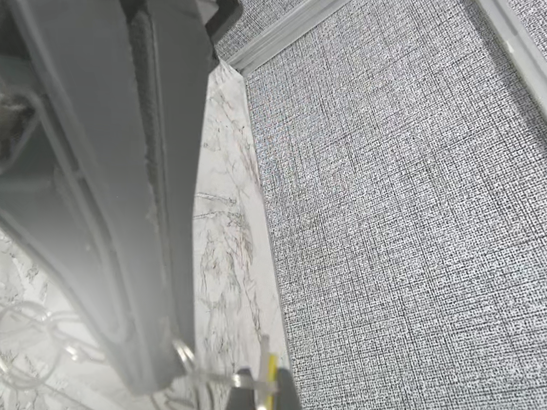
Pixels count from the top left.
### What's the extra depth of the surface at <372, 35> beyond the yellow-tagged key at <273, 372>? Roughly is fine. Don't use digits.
Twenty-four inches

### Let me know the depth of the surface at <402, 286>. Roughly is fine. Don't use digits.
Twenty-three inches

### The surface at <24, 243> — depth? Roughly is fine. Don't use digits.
Four inches

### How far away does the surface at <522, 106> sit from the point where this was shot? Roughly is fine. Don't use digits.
Twenty-one inches

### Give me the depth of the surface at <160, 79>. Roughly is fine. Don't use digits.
Three inches

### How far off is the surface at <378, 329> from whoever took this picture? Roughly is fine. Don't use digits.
Twenty-three inches

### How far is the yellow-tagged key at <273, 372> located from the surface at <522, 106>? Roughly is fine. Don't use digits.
Twenty-three inches

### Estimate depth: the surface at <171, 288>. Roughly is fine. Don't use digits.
Three inches

